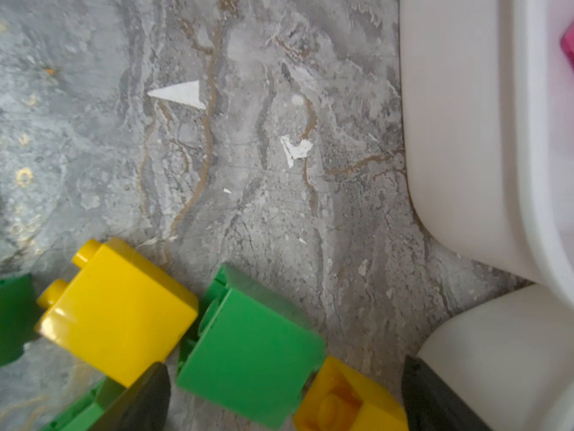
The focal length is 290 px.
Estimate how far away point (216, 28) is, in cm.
11.0
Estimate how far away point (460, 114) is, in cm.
9.1
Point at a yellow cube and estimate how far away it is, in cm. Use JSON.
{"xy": [119, 317], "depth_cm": 9.4}
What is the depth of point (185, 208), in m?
0.112
